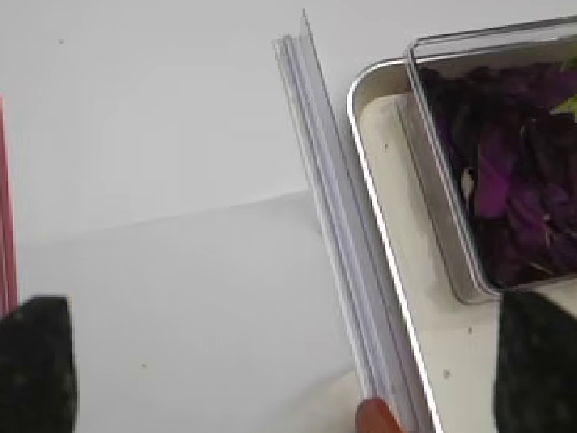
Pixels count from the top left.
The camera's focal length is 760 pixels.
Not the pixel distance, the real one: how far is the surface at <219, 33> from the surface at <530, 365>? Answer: 35.5 cm
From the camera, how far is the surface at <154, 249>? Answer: 38.7 cm
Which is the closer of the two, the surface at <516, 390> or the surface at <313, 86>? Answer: the surface at <516, 390>
